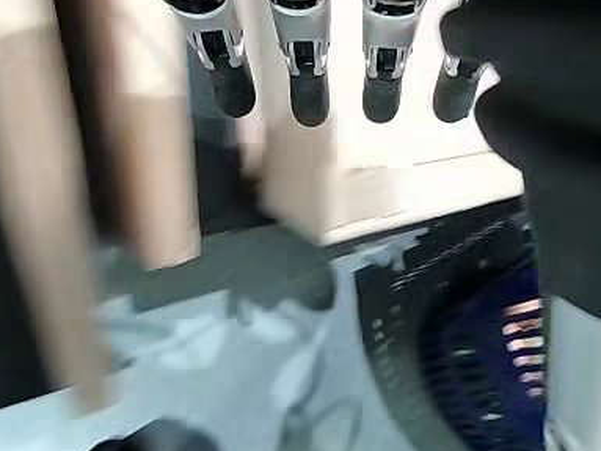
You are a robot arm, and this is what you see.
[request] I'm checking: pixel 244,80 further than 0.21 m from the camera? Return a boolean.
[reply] false
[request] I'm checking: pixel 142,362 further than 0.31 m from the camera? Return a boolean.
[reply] true
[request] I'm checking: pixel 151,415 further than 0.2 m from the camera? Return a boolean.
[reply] true
